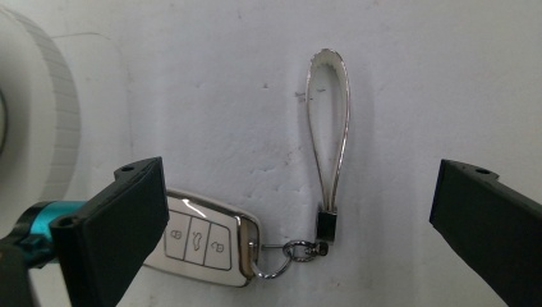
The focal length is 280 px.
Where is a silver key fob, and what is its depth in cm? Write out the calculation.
Location: (202, 251)
Edge pixels: (196, 278), (219, 202)
Apparent size = √((219 − 196)² + (278 − 202)²) = 79 px
Physical size ≈ 3.8 cm
Depth = focal length × physical size / apparent size = 280 × 3.8 / 79 = 13.5 cm
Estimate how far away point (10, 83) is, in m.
0.157
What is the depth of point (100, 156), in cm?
16.2
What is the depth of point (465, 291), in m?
0.130
